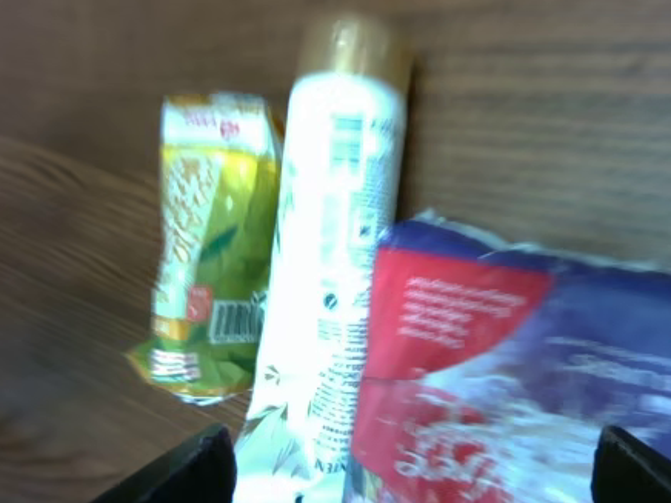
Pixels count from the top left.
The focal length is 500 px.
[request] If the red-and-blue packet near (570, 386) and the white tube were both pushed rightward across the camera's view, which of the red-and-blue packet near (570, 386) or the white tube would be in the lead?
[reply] The red-and-blue packet.
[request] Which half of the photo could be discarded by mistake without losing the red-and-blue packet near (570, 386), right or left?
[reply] Left.
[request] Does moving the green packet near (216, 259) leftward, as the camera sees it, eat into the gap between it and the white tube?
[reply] No.
